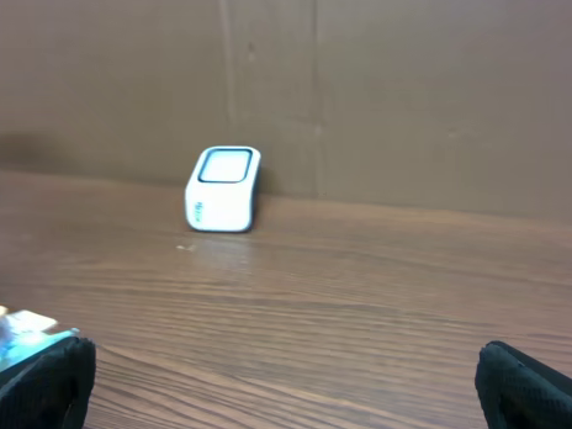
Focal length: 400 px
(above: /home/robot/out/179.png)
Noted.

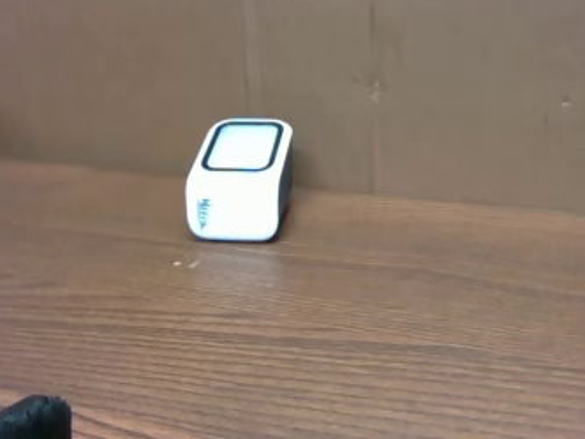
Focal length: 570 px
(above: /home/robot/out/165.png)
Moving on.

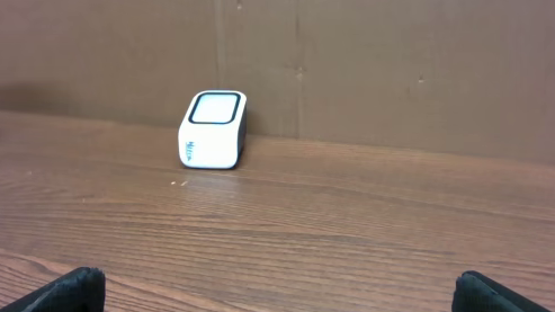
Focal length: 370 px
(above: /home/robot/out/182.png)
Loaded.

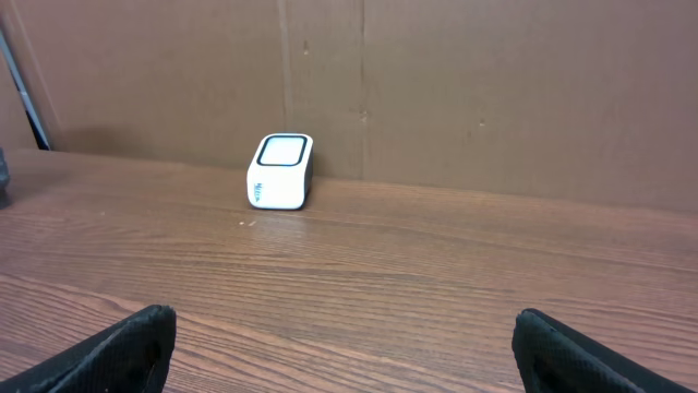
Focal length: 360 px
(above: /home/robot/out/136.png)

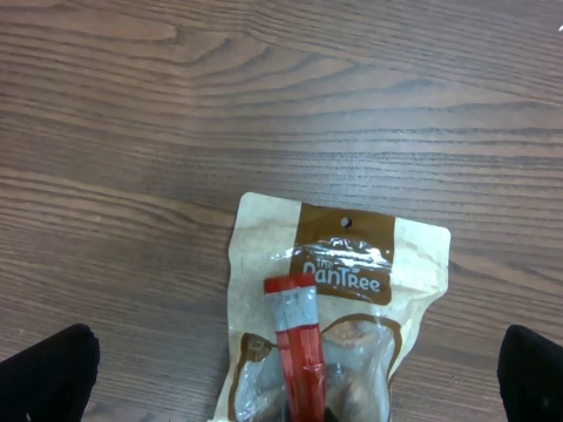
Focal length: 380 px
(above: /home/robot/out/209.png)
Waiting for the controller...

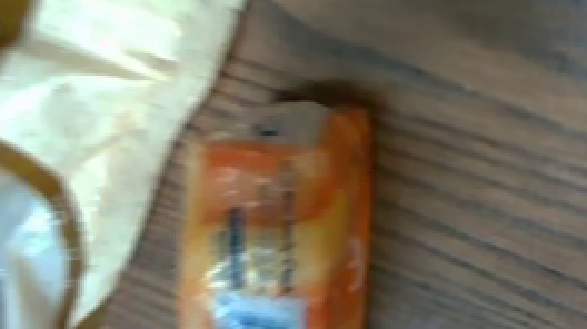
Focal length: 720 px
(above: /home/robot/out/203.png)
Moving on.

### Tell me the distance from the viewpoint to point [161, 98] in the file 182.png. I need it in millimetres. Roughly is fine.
around 710 millimeters

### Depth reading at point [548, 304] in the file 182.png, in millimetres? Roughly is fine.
around 310 millimeters

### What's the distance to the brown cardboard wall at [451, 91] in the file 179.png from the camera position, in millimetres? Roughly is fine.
around 521 millimeters

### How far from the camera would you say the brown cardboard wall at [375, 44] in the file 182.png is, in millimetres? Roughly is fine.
around 545 millimeters

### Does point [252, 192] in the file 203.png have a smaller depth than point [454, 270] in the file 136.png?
yes

